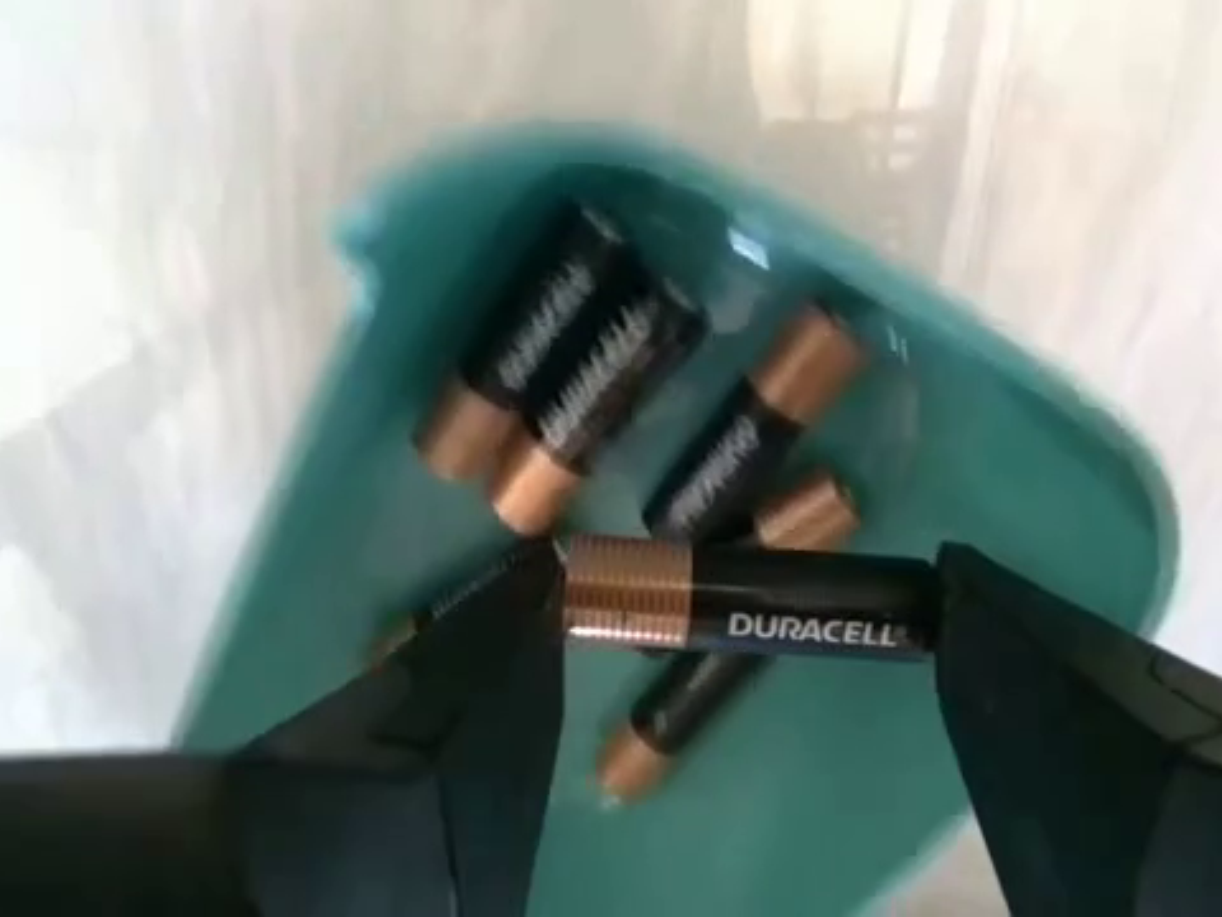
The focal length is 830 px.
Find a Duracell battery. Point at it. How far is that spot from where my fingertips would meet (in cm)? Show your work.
Where the fingertips would meet: at (751, 598), depth ≈ 10.9 cm
Duracell battery: at (793, 383), depth ≈ 13.6 cm
Ahead = object depth - fingertip depth = 13.6 - 10.9 = 2.7 cm
Right of the fingertips ≈ 0.9 cm
Down from the fingertips ≈ -3.1 cm
Straight-line distance = sqrt(ahead^2 + right^2 + down^2) = sqrt(2.7^2 + 0.9^2 + (-3.1)^2) = 4.2 cm
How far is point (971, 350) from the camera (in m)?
0.145
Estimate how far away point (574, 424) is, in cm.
13.2
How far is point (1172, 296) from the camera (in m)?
0.143
